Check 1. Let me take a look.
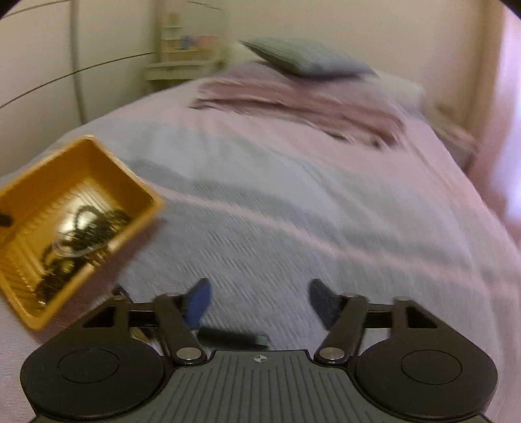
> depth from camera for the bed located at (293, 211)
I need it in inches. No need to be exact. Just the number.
15
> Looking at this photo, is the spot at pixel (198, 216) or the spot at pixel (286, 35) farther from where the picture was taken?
spot at pixel (286, 35)
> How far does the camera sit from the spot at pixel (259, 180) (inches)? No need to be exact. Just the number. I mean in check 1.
17
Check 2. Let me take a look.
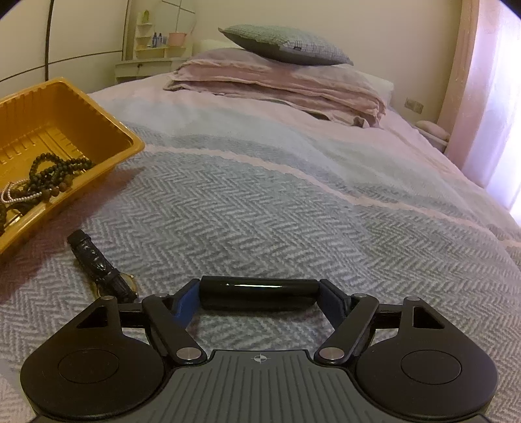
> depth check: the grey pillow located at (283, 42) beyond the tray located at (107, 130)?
yes
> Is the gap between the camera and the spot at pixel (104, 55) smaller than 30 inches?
no
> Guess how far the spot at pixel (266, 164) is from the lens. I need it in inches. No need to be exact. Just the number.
12
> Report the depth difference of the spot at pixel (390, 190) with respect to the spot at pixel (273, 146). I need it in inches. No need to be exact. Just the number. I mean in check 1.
-5
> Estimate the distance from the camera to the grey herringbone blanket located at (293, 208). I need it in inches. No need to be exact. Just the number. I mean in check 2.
9
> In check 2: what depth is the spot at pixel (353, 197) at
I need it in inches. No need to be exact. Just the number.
12
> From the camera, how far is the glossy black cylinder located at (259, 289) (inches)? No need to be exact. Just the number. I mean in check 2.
6
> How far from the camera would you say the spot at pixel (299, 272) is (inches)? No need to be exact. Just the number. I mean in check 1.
12
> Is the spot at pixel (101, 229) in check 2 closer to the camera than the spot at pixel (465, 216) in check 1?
yes
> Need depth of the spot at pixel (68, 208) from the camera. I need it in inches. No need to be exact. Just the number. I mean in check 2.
8
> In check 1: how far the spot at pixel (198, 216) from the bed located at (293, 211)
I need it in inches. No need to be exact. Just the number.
6
